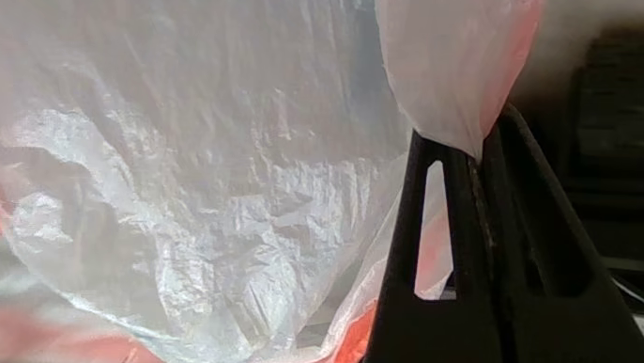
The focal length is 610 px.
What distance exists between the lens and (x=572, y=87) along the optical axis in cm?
47.0

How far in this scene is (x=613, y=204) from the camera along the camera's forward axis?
1.263ft

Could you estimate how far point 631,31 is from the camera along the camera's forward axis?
0.431 meters

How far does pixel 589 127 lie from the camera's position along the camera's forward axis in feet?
1.397

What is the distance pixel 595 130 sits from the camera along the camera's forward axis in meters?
0.422
